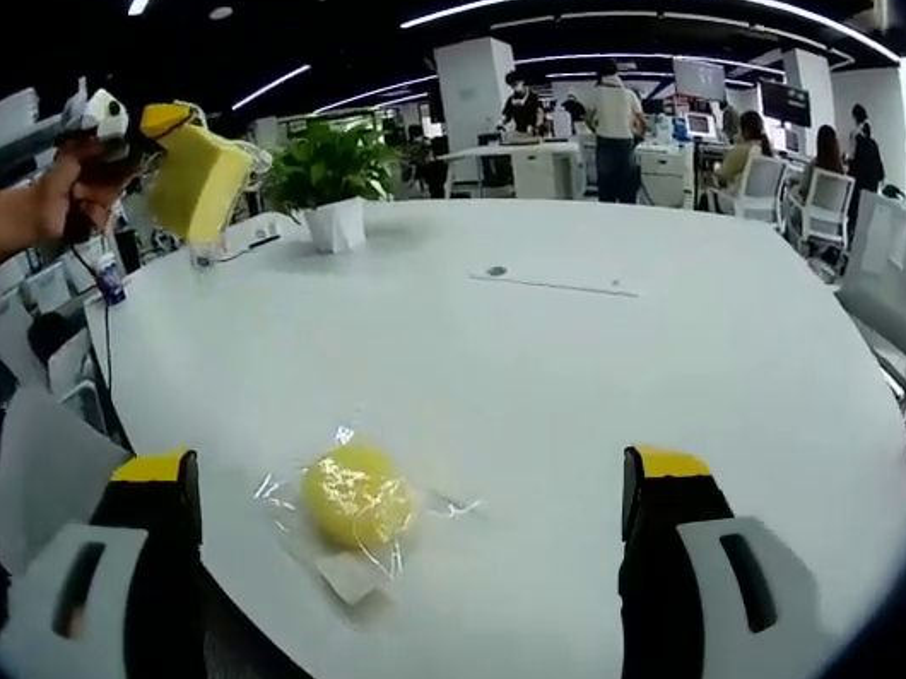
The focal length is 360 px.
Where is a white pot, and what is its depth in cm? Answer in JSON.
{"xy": [334, 224], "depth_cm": 86.3}
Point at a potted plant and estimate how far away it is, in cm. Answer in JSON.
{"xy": [330, 170], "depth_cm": 78.9}
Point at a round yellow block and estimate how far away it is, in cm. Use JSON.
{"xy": [358, 495], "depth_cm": 22.5}
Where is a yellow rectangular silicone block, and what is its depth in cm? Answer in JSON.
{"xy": [200, 178], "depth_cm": 23.5}
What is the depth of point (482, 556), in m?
0.20
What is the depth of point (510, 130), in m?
3.99
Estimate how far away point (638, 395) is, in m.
0.30
